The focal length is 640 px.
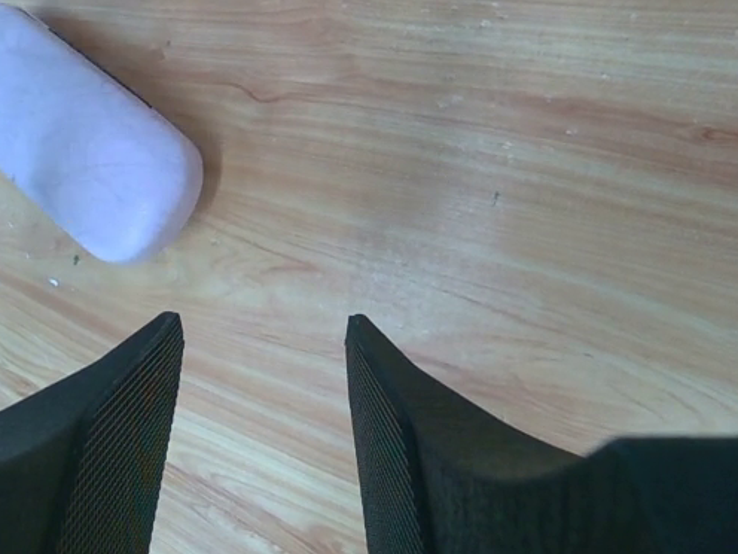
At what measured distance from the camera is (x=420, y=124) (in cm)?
21.6

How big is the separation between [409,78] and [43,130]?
0.158m

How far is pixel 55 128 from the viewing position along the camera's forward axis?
25.4cm

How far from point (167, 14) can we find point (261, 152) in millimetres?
75

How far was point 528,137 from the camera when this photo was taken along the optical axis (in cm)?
20.1

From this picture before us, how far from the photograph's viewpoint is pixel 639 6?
181mm

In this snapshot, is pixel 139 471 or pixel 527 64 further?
pixel 527 64

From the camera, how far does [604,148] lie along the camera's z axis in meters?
0.192

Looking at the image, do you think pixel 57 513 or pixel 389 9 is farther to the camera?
pixel 389 9

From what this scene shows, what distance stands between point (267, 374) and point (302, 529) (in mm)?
68

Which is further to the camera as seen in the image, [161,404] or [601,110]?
[601,110]

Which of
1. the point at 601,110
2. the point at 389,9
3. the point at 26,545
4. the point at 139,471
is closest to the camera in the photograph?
the point at 26,545

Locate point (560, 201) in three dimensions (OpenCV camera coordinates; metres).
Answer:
(0.057, -0.023, 0.201)

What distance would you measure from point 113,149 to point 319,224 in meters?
0.088

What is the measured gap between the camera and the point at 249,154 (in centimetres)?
25.1

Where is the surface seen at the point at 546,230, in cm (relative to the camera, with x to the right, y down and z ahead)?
(5.4, -1.5, 20.4)

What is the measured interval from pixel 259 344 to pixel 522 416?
10.8 centimetres

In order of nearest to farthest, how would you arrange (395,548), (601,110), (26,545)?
(26,545) → (395,548) → (601,110)

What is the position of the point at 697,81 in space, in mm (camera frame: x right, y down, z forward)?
(86, -52, 178)

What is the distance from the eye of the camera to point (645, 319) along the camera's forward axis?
0.646 ft

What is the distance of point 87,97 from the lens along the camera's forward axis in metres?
0.248

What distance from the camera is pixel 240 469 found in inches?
11.26

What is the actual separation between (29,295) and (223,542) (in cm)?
17.2
